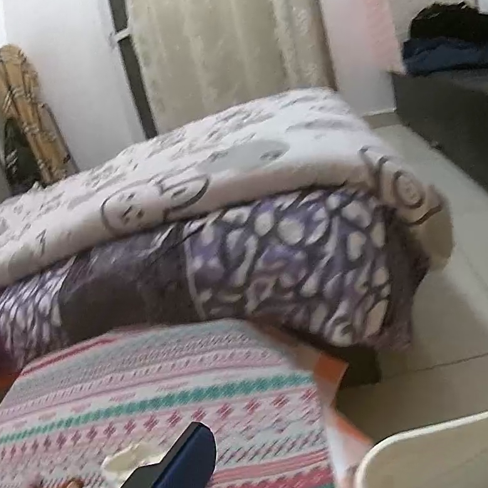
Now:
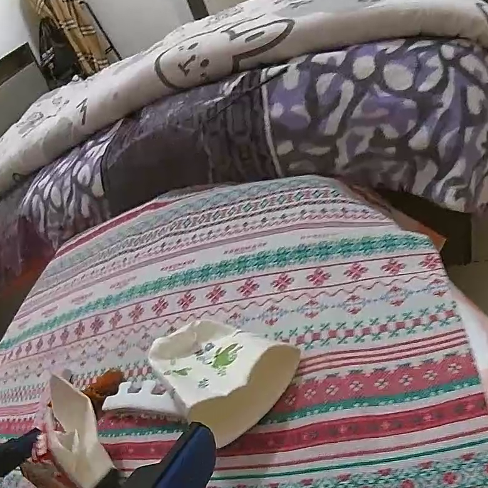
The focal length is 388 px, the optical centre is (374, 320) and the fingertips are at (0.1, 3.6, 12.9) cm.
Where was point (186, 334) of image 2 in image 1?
[129, 454]
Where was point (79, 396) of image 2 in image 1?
out of view
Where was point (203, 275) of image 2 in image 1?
[142, 407]
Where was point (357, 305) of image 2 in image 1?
[251, 433]
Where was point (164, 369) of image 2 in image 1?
[113, 479]
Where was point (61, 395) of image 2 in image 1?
out of view
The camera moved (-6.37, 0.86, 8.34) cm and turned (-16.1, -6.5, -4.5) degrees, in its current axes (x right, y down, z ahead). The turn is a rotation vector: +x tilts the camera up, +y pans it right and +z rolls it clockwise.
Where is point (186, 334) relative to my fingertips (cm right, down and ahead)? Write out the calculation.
In image 1: (129, 454)
Lens distortion: too large to triangulate
Depth by eye ≈ 24.1 cm
Right of the camera ≈ -12.7 cm
Down from the camera ≈ 1.0 cm
Offset = (right, down, depth) - fingertips = (-12.7, 1.0, 24.1) - (0.1, 3.6, 12.9) = (-12.8, -2.6, 11.2) cm
Would closing now pinch that exact spot? no
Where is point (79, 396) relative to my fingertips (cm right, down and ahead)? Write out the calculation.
In image 1: out of view, so can't triangulate
Depth by eye ≈ 21.3 cm
Right of the camera ≈ -21.0 cm
Down from the camera ≈ 5.5 cm
Offset = (right, down, depth) - fingertips = (-21.0, 5.5, 21.3) - (0.1, 3.6, 12.9) = (-21.1, 1.9, 8.4) cm
Would closing now pinch that exact spot? no
